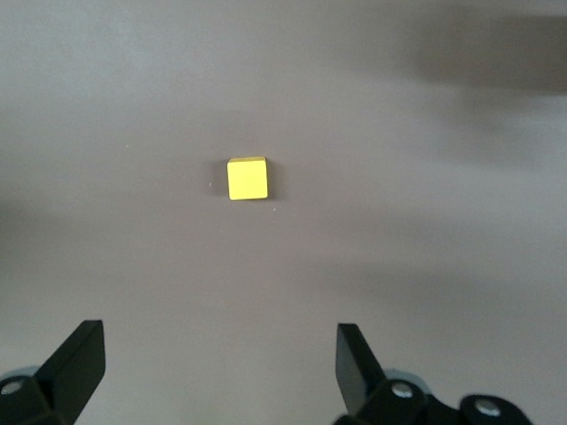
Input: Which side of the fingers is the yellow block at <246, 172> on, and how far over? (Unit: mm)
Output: 9 mm right.
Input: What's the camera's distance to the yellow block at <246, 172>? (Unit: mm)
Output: 507 mm.
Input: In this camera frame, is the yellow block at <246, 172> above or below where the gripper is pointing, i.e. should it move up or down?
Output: Up.
